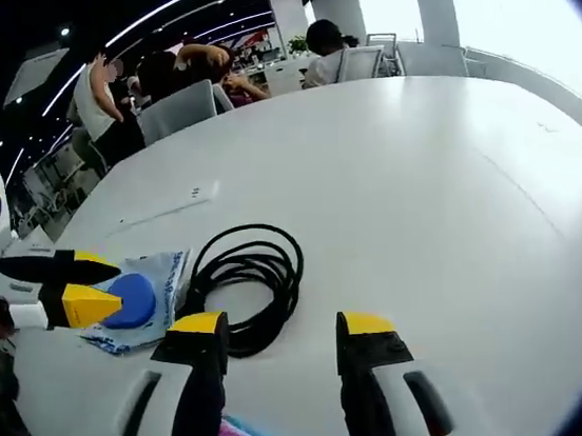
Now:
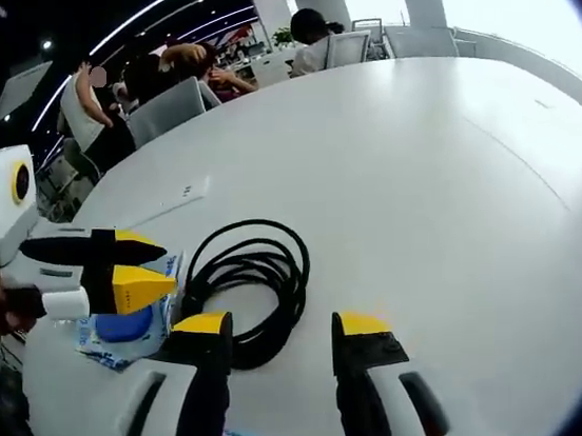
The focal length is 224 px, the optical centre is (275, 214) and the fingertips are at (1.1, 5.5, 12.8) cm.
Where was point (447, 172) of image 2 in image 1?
[446, 191]
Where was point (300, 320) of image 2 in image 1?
[294, 314]
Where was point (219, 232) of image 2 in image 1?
[225, 233]
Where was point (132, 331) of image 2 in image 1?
[134, 318]
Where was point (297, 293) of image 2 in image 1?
[291, 290]
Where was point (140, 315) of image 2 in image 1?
[144, 303]
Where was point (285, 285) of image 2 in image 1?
[281, 284]
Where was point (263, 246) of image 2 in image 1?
[263, 249]
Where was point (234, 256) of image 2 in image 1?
[237, 256]
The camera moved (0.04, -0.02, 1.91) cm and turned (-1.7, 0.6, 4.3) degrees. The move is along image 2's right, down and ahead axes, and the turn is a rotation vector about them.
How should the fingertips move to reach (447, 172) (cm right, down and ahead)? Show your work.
Same point in image 1: (446, 191)
Lens distortion: too large to triangulate
Depth by eye: about 20.5 cm
Right of the camera: about 20.5 cm
Down from the camera: about -5.1 cm
From the fingertips = (right, down, depth) - fingertips = (20.5, -5.1, 20.5) - (1.1, 5.5, 12.8) = (19.4, -10.6, 7.7) cm
Between the fingers? no
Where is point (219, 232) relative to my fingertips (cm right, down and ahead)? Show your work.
Same point in image 1: (225, 233)
Lens distortion: small
Without the rotation = (225, 233) rotated by (1.7, -0.6, -4.3) degrees = (224, 230)
Shift in x = 224 - 219 = 5 px, too small to triangulate
Depth by eye: about 24.1 cm
Right of the camera: about -6.2 cm
Down from the camera: about 1.9 cm
From the fingertips = (right, down, depth) - fingertips = (-6.2, 1.9, 24.1) - (1.1, 5.5, 12.8) = (-7.3, -3.6, 11.3) cm
Between the fingers? no
